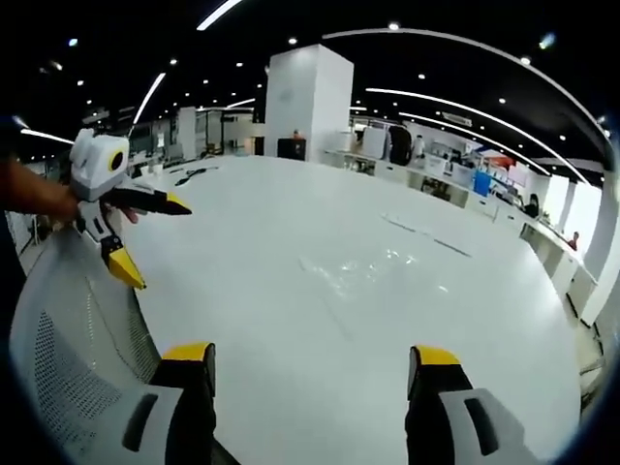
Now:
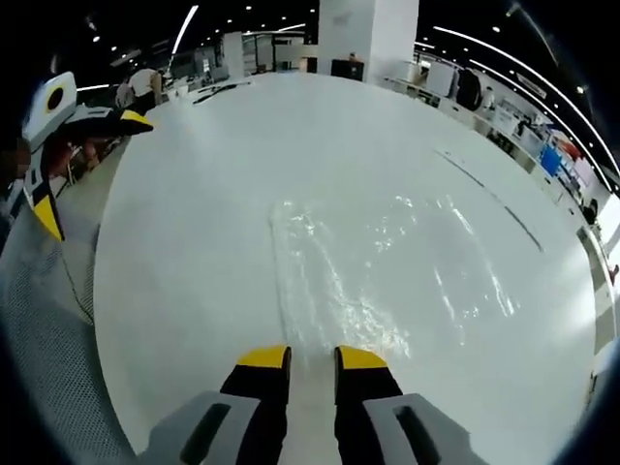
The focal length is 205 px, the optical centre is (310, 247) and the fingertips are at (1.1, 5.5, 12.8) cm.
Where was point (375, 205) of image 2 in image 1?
[355, 253]
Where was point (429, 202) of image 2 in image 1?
[388, 253]
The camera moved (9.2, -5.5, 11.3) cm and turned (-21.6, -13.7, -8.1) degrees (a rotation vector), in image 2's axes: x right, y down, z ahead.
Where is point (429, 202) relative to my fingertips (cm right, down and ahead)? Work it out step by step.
Match in image 1: (388, 253)
Lens distortion: too large to triangulate
Depth by eye: about 21.3 cm
Right of the camera: about 14.4 cm
Down from the camera: about -5.5 cm
From the fingertips = (right, down, depth) - fingertips = (14.4, -5.5, 21.3) - (1.1, 5.5, 12.8) = (13.3, -11.0, 8.5) cm
If I closed now, would that point be between the fingertips? no
